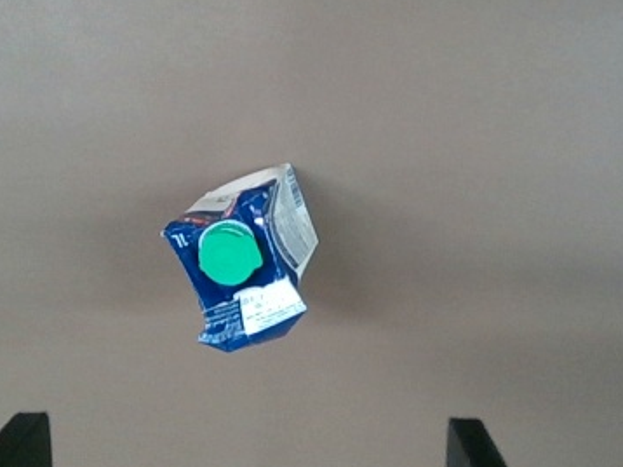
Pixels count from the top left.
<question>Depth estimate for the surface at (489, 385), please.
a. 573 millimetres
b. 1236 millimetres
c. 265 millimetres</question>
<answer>a.</answer>
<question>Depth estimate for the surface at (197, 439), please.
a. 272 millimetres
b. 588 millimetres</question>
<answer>b.</answer>
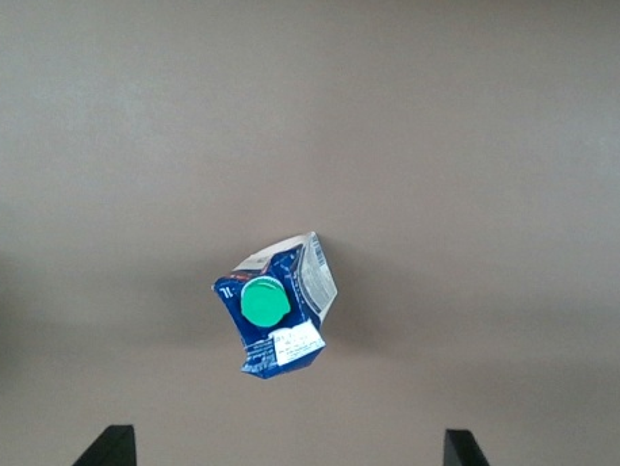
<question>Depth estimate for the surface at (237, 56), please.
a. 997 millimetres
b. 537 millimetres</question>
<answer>b.</answer>
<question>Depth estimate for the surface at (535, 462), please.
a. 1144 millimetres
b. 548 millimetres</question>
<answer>b.</answer>
